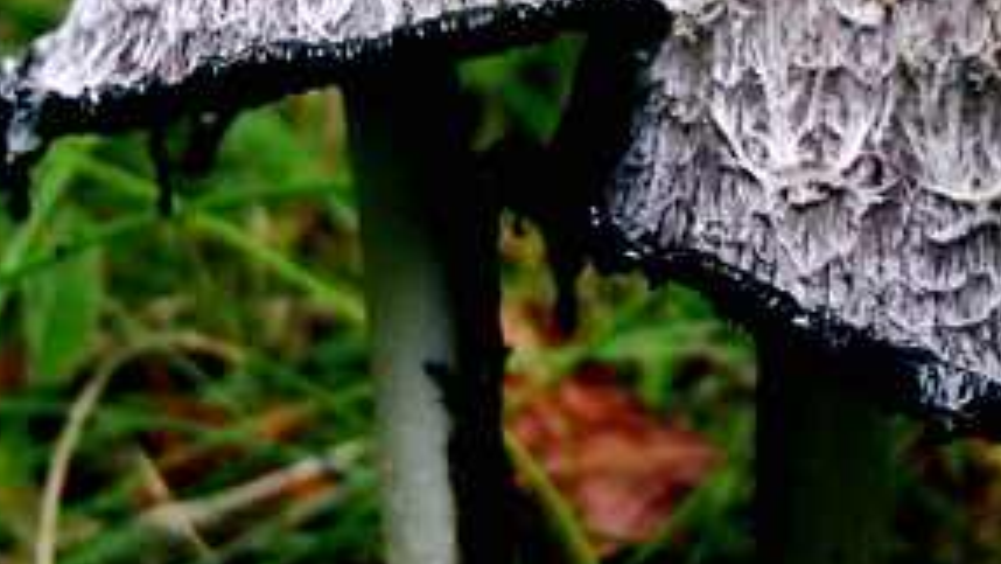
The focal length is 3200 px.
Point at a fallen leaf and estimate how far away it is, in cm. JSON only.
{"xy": [607, 453], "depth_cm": 37.3}
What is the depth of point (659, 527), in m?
0.359
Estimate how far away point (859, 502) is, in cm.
28.3
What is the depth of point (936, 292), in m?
0.258
